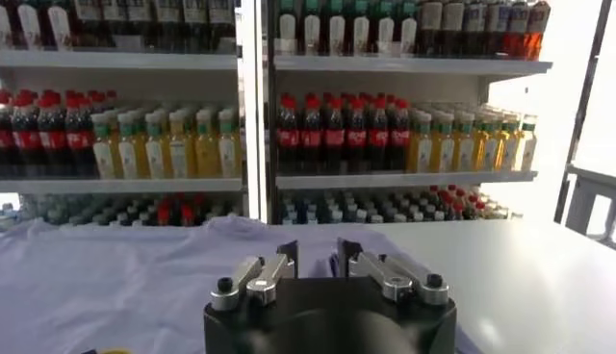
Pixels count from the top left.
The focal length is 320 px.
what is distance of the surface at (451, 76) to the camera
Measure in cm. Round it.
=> 133 centimeters
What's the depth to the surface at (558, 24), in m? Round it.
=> 1.00 meters
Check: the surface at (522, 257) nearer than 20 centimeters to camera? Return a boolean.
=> false
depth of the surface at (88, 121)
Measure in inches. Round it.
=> 36 inches
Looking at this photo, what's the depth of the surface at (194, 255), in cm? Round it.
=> 38 centimeters
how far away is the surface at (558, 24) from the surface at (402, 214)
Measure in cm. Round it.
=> 79 centimeters
